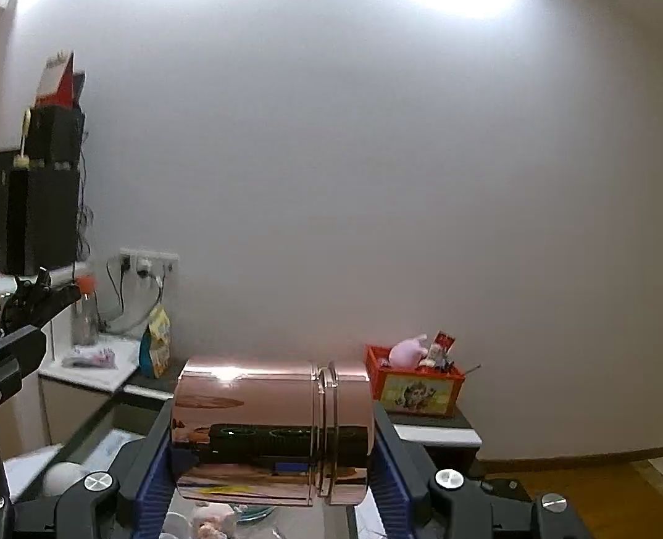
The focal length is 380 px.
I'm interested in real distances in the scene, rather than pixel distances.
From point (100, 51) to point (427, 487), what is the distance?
1.708 metres

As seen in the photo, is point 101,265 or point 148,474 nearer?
point 148,474

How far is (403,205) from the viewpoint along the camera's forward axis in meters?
1.340

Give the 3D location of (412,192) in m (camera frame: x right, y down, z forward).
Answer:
(0.293, -0.276, 1.336)

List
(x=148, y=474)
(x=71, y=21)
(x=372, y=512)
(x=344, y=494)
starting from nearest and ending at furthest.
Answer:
(x=148, y=474), (x=344, y=494), (x=372, y=512), (x=71, y=21)

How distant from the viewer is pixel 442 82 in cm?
129.2

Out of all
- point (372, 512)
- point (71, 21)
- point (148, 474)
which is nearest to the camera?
point (148, 474)

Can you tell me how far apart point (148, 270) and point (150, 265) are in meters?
0.019

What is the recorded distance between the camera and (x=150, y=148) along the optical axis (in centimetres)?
123.0

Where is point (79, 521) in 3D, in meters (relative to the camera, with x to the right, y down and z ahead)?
(-0.046, 0.047, 0.048)

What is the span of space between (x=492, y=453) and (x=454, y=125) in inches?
55.82

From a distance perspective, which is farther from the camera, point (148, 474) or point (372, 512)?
point (372, 512)

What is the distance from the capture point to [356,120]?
1285 mm

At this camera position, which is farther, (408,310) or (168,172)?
(408,310)

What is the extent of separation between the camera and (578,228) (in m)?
1.416

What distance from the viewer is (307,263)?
4.384 ft

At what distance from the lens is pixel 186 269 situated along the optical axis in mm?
1300

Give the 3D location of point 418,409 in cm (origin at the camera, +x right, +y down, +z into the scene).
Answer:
(31.0, 46.6, 121.8)

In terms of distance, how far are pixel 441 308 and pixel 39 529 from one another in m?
1.442

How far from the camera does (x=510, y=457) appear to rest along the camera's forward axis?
154.2cm

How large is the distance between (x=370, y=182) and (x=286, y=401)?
50.51 inches

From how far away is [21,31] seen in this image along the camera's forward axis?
1078mm

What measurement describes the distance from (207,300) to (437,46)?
52.31 inches
